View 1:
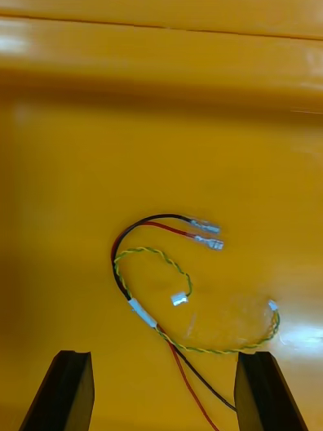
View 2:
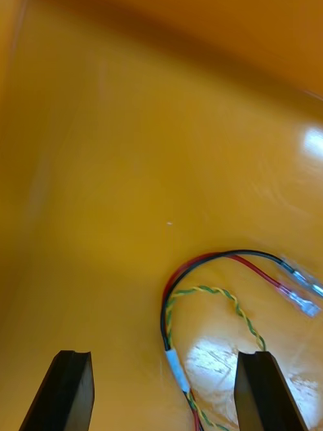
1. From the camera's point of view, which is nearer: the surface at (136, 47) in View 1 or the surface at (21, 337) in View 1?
the surface at (136, 47) in View 1
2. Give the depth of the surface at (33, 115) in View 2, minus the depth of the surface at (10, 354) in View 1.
-10.8 cm
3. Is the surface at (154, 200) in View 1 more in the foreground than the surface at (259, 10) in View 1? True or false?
false
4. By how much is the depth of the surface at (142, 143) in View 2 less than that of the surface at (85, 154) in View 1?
5.5 cm
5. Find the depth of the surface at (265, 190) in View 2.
about 12.4 cm
